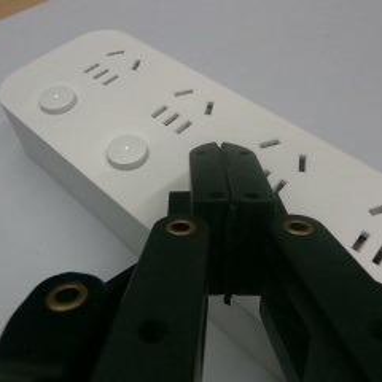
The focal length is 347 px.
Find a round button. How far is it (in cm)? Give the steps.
Pixel: (126, 152)
Edge pixels: (107, 152), (147, 152)
Span in the image = 147 − 107 = 40 px
Physical span ≈ 1.4 cm
Depth = focal length × physical span ÷ span in the image = 347 × 1.4 ÷ 40 = 12.1 cm
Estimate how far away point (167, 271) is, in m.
0.063
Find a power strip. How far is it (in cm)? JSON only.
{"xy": [338, 182], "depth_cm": 11.7}
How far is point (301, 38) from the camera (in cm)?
21.9
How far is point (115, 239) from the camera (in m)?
0.140
